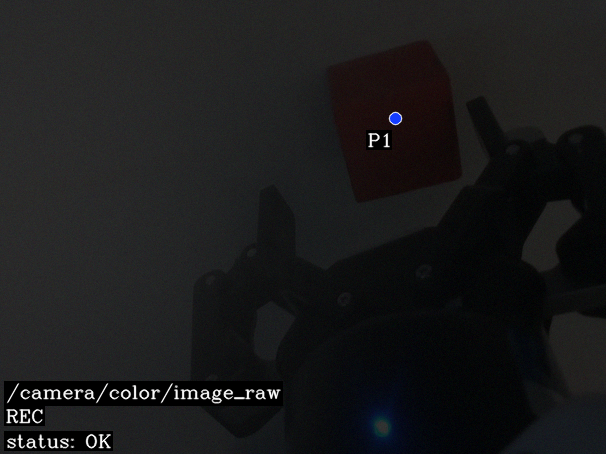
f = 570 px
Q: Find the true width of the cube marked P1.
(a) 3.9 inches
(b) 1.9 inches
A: (b) 1.9 inches
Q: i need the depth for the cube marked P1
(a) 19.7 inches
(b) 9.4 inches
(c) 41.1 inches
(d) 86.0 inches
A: (b) 9.4 inches
